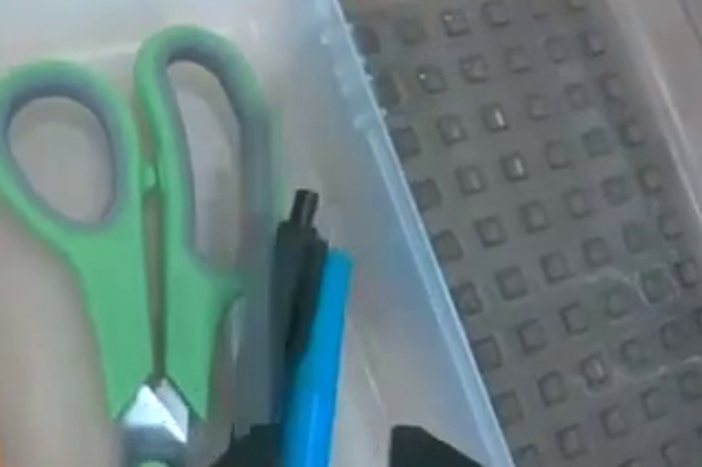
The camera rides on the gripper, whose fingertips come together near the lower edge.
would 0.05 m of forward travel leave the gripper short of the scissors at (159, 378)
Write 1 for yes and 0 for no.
1

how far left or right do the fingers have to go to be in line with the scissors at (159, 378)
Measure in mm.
Left: 38 mm.

